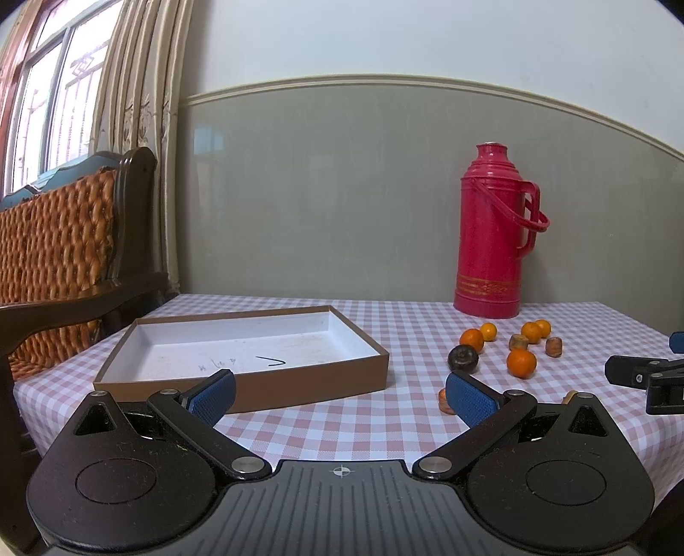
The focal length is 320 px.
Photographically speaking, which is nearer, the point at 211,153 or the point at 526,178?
the point at 526,178

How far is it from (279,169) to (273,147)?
0.201ft

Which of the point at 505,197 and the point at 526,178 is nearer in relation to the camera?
the point at 505,197

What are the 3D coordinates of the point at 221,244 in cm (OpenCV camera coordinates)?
(-31.5, -13.2, 79.1)

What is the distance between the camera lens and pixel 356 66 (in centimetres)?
66.8

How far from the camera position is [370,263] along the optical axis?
0.77m

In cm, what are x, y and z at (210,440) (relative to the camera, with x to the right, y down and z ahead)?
(-3.2, 3.6, 6.8)

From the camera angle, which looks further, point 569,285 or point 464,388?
point 569,285

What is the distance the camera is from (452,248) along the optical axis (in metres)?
0.74

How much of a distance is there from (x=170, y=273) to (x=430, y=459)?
859 mm

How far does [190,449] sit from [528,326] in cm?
54.1

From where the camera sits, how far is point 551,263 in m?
0.71

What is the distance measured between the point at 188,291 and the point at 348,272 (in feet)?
1.49

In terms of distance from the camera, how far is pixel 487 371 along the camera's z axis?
0.39 meters

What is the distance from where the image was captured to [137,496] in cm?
4.2

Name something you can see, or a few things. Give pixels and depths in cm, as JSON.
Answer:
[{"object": "empty brown box", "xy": [240, 355], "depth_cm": 43.5}]

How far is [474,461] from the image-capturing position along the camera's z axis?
6.1cm

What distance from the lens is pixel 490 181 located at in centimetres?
55.8
